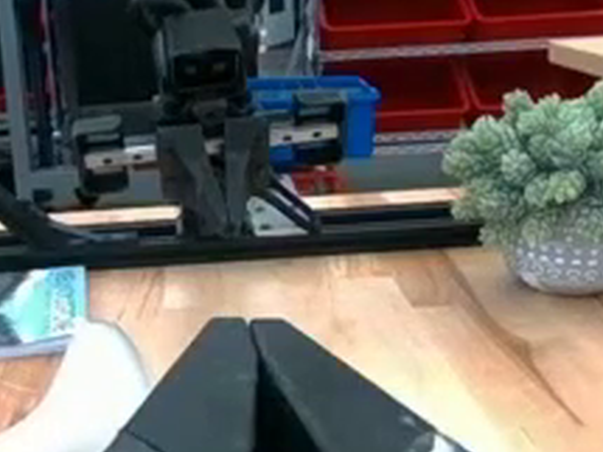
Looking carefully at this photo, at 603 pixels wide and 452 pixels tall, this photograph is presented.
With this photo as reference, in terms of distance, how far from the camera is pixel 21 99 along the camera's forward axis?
2227mm

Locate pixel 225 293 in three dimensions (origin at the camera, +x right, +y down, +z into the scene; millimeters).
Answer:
(-61, 52, 710)

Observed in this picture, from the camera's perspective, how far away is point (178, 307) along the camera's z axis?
68.3 cm

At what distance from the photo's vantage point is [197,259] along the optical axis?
2.495 feet

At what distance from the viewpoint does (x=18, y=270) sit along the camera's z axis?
0.74 meters

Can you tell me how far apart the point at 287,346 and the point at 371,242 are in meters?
0.70

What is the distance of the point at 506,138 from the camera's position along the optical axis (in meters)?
0.65

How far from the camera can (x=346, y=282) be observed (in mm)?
737

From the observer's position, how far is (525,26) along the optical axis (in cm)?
317.8

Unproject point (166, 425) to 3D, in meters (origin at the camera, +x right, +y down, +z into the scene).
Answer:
(-0.011, 0.017, 0.075)

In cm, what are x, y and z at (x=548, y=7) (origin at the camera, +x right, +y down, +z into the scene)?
(82.7, -75.2, 322.0)

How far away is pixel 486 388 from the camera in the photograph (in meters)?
0.57

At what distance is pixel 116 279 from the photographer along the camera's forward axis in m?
0.74
